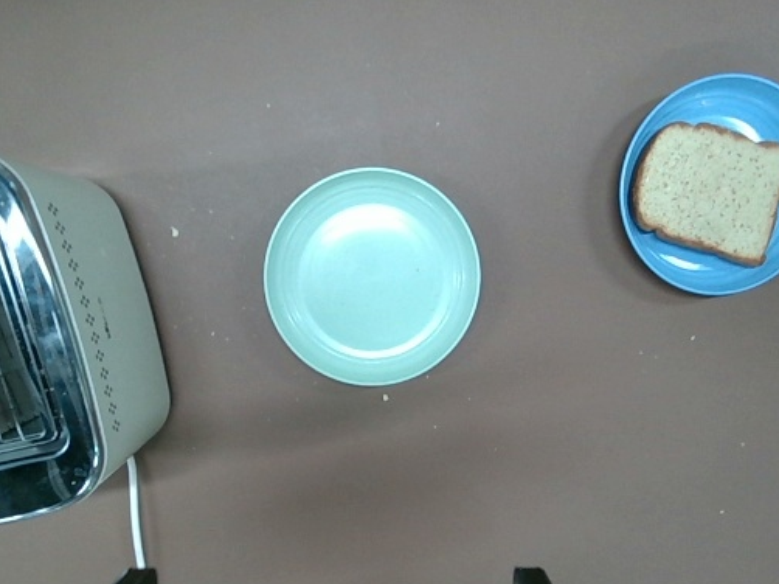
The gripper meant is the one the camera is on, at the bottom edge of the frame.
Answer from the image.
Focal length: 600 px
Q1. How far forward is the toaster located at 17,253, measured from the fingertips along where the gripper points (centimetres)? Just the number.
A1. 22.9

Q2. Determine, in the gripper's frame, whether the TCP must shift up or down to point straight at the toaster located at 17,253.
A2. up

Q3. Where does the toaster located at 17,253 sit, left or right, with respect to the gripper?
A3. left

